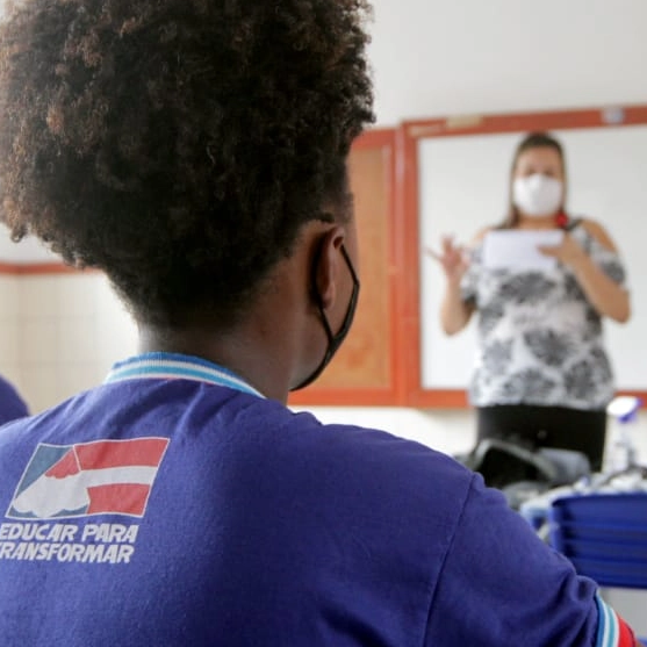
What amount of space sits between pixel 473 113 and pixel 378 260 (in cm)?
82

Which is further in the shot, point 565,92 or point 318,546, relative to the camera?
point 565,92

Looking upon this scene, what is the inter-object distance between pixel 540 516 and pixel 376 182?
3.23 m

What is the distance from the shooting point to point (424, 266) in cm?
557

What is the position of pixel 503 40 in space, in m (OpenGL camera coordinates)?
(0.83, 1.30, -5.46)

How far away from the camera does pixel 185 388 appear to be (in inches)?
33.3

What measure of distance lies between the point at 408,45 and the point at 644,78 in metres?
1.12

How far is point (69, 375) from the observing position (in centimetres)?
634

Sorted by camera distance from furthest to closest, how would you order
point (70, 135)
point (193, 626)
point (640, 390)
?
point (640, 390)
point (70, 135)
point (193, 626)

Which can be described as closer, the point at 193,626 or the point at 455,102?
the point at 193,626

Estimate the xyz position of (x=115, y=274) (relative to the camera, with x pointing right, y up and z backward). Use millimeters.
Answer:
(-160, 37, -919)

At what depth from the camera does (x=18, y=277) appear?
636cm

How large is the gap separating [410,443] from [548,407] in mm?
2526

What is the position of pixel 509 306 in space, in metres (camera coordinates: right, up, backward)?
(0.68, 0.06, -4.34)

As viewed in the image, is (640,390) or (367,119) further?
(640,390)

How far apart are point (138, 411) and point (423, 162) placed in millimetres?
4855

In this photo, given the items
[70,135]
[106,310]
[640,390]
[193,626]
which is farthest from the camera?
[106,310]

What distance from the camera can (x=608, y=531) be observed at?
7.95 ft

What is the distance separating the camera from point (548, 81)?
17.6 feet

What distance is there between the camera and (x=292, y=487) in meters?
0.75

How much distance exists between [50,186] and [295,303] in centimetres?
21

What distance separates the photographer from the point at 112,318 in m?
6.21

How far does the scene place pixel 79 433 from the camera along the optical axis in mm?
842
